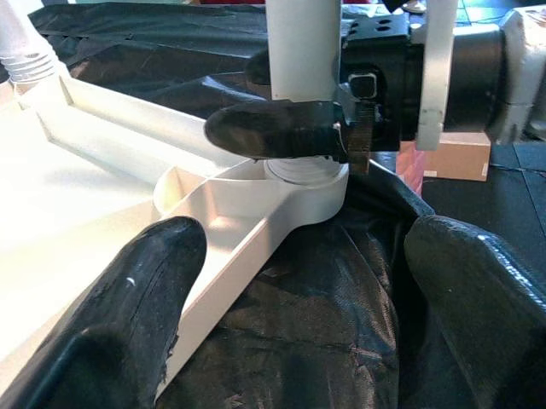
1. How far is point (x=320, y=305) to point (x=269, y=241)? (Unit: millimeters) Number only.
41
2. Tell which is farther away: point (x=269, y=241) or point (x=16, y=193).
point (x=16, y=193)
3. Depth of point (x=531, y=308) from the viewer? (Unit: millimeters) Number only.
60
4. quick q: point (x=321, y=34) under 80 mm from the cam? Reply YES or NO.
NO.
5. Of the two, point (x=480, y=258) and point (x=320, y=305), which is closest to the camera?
point (x=480, y=258)
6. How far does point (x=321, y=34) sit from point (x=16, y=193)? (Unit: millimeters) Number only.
231
